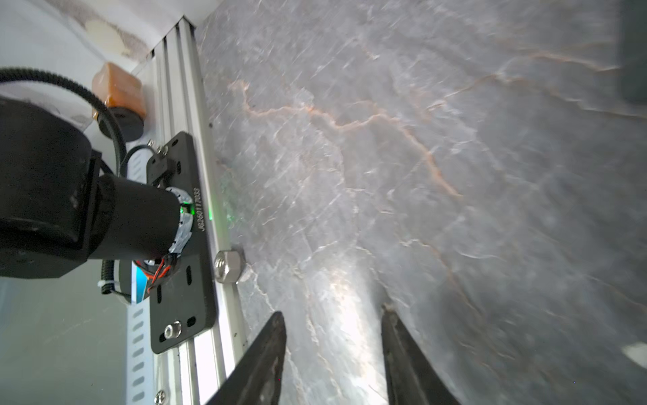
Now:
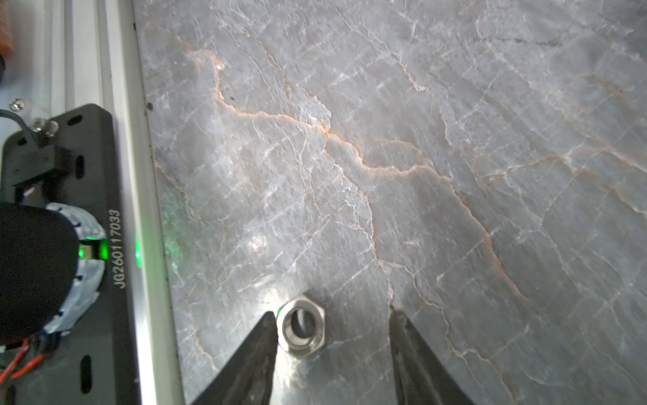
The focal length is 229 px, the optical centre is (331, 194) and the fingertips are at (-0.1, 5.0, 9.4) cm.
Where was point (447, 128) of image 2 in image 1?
[395, 81]
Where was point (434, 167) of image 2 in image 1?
[386, 113]
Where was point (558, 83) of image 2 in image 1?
[493, 12]
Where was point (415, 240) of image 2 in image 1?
[372, 169]
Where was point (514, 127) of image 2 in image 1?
[451, 62]
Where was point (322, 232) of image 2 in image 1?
[310, 177]
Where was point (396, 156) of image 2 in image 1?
[358, 112]
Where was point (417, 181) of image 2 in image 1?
[373, 126]
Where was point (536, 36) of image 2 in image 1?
out of view
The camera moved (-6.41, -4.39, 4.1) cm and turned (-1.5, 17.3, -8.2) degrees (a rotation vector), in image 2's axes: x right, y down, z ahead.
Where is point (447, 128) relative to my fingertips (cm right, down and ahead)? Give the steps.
Same point in image 1: (395, 81)
Lens distortion: small
Without the rotation = (395, 81) rotated by (1.5, -17.3, 8.2) degrees = (340, 84)
Parallax in x = 340 − 447 = -107 px
Pixels from centre = 340 − 331 = 9 px
Depth = (focal length × move right − pixels from centre × move ahead) / parallax = (229 × (-6.41) − 9 × 4.1) / (-107) = (-1467.89 − 36.9) / (-107) = -1504.79 / (-107) = 14.1 cm
Right of the camera ≈ 7.1 cm
Down from the camera ≈ -3.8 cm
Offset = (right, down, depth) − fingertips = (7.1, -3.8, 14.1) − (-0.1, 5.0, 9.4) = (7.2, -8.8, 4.7) cm
Between the fingers? no
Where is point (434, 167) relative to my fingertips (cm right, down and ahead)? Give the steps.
Same point in image 1: (386, 113)
Lens distortion: small
Without the rotation = (386, 113) rotated by (1.5, -17.3, 8.2) degrees = (327, 113)
Parallax in x = 327 − 434 = -107 px
Pixels from centre = 327 − 331 = -4 px
Depth = (focal length × move right − pixels from centre × move ahead) / parallax = (229 × (-6.41) − (-4) × 4.1) / (-107) = (-1467.89 − (-16.4)) / (-107) = -1451.49 / (-107) = 13.6 cm
Right of the camera = (x − centre x) × depth / focal length = (434 − 331) × 13.6 / 229 = 6.1 cm
Down from the camera = (y − centre y) × depth / focal length = (167 − 194) × 13.6 / 229 = -1.6 cm
Offset = (right, down, depth) − fingertips = (6.1, -1.6, 13.6) − (-0.1, 5.0, 9.4) = (6.2, -6.6, 4.2) cm
Between the fingers? no
